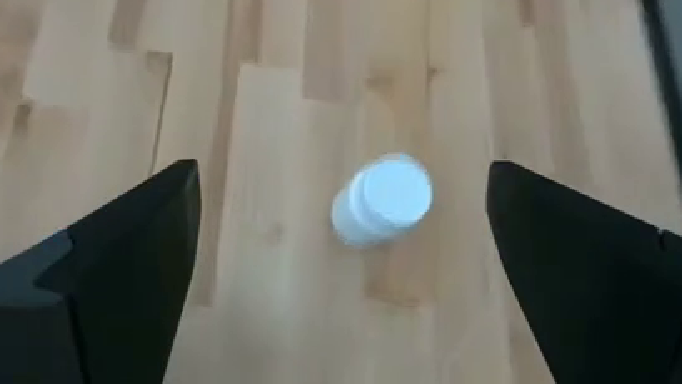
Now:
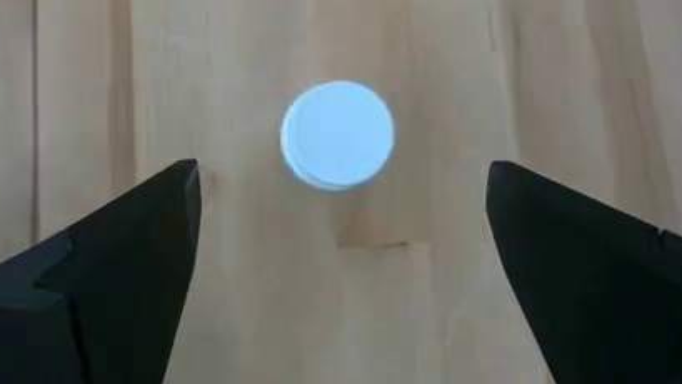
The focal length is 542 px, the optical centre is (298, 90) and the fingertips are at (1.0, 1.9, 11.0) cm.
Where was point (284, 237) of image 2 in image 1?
[327, 284]
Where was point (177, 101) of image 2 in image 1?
[260, 168]
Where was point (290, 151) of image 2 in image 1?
[339, 216]
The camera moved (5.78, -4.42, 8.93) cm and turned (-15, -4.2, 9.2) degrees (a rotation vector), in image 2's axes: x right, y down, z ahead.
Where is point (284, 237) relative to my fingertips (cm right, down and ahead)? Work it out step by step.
In image 1: (327, 284)
Lens distortion: small
With the camera's turn undone = (327, 284) rotated by (15, 4.2, -9.2) degrees = (383, 126)
Parallax in y = 126 - 237 = -111 px
Pixels from centre = 126 - 90 = 36 px
Depth = (focal length * move down - pixels from centre * move ahead) / parallax = (542 * (-4.42) - 36 * 8.93) / (-111) = (-2395.64 - 321.48) / (-111) = -2717.12 / (-111) = 24.5 cm
Right of the camera = (x - centre x) * depth / focal length = (284 - 298) * 24.5 / 542 = -0.6 cm
Down from the camera = (y - centre y) * depth / focal length = (237 - 90) * 24.5 / 542 = 6.6 cm
From the fingertips = (right, down, depth) - fingertips = (-0.6, 6.6, 24.5) - (1.0, 1.9, 11.0) = (-1.6, 4.7, 13.5) cm
Between the fingers? no
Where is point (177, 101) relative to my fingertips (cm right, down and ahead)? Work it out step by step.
In image 1: (260, 168)
Lens distortion: small
With the camera's turn undone = (260, 168) rotated by (15, 4.2, -9.2) degrees = (301, 28)
Parallax in x = 301 - 177 = 124 px
Pixels from centre = 301 - 298 = 3 px
Depth = (focal length * move right - pixels from centre * move ahead) / parallax = (542 * 5.78 - 3 * 8.93) / 124 = (3132.76 - 26.79) / 124 = 3105.97 / 124 = 25.0 cm
Right of the camera = (x - centre x) * depth / focal length = (177 - 298) * 25.0 / 542 = -5.6 cm
Down from the camera = (y - centre y) * depth / focal length = (101 - 90) * 25.0 / 542 = 0.5 cm
From the fingertips = (right, down, depth) - fingertips = (-5.6, 0.5, 25.0) - (1.0, 1.9, 11.0) = (-6.6, -1.4, 14.0) cm
Between the fingers? no
